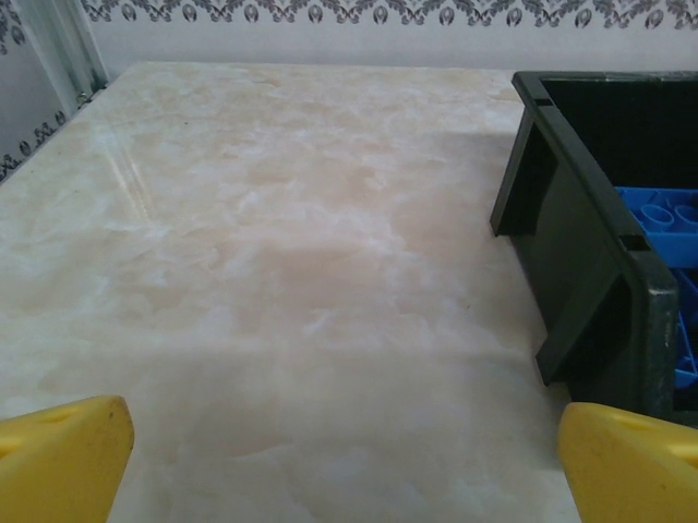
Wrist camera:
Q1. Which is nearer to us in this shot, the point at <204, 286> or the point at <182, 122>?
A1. the point at <204, 286>

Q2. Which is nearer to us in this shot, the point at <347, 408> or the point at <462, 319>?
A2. the point at <347, 408>

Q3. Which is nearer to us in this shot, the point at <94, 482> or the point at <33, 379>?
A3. the point at <94, 482>

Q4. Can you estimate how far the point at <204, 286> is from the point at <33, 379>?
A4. 8.3 cm

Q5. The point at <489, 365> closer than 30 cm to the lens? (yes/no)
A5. yes

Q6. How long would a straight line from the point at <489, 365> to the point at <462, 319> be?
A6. 2.6 cm

